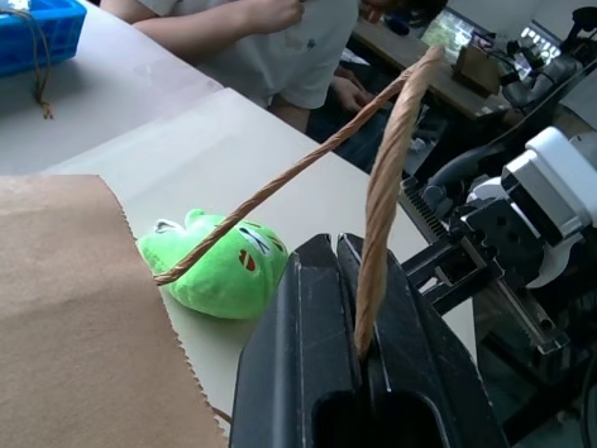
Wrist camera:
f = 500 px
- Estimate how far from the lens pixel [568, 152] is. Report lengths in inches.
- roughly 9.0 inches
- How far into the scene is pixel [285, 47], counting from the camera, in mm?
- roughly 903 millimeters
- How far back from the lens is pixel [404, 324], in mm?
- roughly 68 millimeters
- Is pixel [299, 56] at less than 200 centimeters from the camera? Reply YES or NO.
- YES
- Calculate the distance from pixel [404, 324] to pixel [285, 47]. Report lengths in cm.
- roughly 90.0 centimeters
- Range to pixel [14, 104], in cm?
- roughly 42.1 centimeters
